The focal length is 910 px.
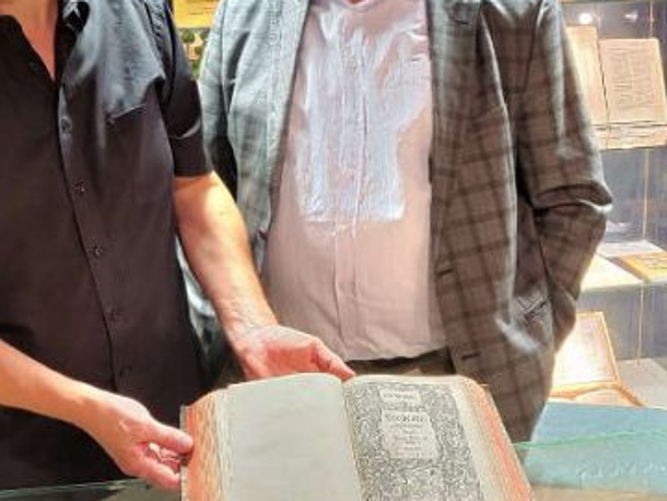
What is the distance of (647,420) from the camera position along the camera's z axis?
102 inches

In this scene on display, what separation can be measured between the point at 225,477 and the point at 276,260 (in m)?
0.88

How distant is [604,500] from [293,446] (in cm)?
39

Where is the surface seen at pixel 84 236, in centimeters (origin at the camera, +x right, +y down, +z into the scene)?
(-39, -2, 141)

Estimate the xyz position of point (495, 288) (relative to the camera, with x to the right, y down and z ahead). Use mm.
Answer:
(313, 72, 1768)

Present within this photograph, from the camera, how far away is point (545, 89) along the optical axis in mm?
1774

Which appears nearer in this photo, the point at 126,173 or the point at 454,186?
the point at 126,173

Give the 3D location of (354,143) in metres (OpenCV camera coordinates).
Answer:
(0.04, -0.21, 1.77)

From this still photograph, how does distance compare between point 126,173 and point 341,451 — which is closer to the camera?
point 341,451

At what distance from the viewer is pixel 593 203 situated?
72.1 inches

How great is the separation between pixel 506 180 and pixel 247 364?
649mm

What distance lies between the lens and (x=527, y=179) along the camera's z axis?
1.86m

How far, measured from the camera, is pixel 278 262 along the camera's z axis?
185cm

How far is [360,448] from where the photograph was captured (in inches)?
41.0

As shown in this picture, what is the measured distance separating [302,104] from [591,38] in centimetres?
123

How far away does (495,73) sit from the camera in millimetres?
1734

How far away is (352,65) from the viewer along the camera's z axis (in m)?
1.78

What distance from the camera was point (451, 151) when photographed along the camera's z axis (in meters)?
1.73

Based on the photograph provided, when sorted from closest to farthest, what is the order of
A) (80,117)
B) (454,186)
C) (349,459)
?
(349,459) < (80,117) < (454,186)

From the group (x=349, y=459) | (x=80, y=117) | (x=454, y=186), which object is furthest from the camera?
(x=454, y=186)

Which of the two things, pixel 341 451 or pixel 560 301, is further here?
pixel 560 301

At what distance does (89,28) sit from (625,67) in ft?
5.81

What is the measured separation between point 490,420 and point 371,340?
2.33 feet
